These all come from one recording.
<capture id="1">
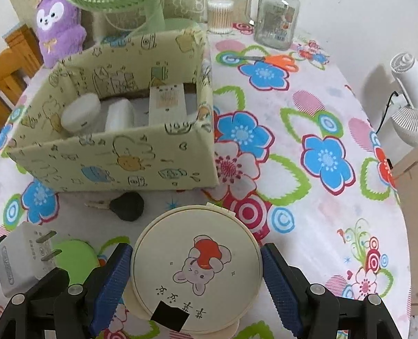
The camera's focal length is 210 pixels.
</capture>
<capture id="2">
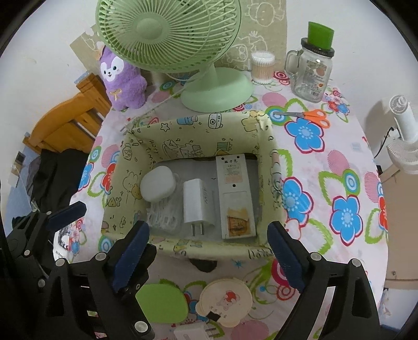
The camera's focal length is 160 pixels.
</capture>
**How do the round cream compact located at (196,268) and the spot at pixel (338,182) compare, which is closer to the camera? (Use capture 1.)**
The round cream compact located at (196,268).

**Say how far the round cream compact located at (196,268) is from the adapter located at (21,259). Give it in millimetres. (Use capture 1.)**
Around 106 mm.

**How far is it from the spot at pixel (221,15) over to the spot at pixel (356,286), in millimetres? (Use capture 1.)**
Around 493 mm.

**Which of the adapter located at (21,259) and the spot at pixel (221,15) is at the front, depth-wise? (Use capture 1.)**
The adapter located at (21,259).

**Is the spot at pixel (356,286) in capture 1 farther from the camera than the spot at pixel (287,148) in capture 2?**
Nope.

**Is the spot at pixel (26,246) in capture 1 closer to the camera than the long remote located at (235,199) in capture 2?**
Yep.

